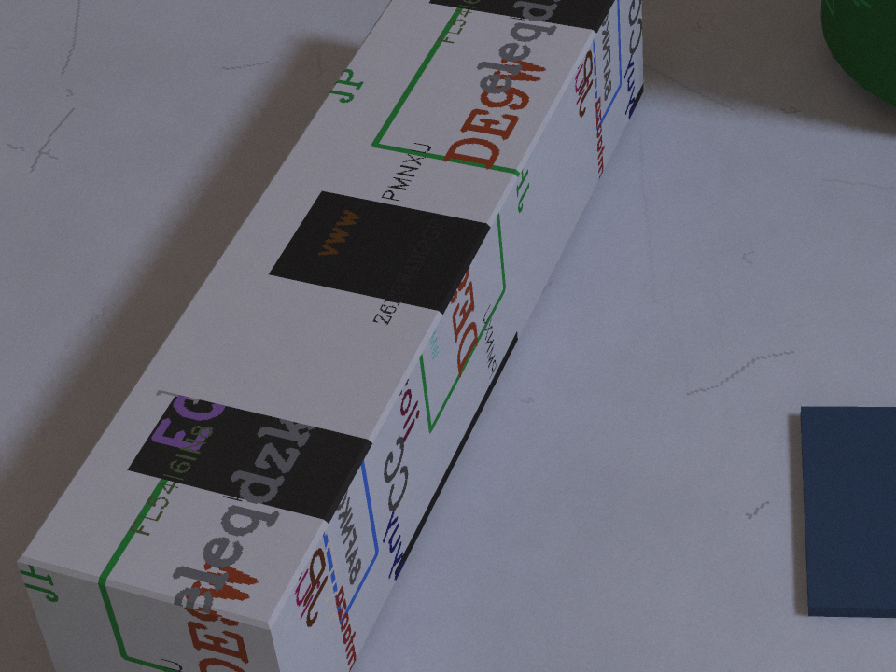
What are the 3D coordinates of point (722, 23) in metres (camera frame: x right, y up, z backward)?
(0.066, 0.075, -0.500)

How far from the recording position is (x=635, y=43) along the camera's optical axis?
467 millimetres

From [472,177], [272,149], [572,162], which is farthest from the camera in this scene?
[272,149]

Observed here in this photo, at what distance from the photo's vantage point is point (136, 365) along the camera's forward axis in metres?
0.434

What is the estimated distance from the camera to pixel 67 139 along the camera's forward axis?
48.9 cm

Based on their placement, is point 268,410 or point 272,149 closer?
point 268,410

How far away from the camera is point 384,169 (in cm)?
41.0

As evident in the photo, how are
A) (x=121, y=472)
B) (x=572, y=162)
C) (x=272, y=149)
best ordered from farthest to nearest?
(x=272, y=149), (x=572, y=162), (x=121, y=472)

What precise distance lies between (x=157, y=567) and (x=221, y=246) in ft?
0.422

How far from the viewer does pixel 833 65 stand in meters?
0.485

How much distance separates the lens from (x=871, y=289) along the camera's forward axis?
1.416ft

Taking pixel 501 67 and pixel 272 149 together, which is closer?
pixel 501 67

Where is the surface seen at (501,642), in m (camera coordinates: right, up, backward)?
(0.010, -0.055, -0.375)

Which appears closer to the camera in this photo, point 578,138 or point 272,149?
point 578,138

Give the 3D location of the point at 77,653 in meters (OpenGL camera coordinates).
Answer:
(-0.064, -0.055, -0.361)

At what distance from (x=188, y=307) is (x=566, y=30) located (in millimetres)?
106

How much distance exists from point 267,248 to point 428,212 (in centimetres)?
3.2

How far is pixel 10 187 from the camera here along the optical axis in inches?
18.84

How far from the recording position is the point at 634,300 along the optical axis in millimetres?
435

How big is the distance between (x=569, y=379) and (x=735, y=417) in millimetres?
34

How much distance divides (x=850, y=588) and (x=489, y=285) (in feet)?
0.292

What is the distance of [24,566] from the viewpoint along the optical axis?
347 millimetres

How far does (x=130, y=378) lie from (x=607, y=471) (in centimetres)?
10.2
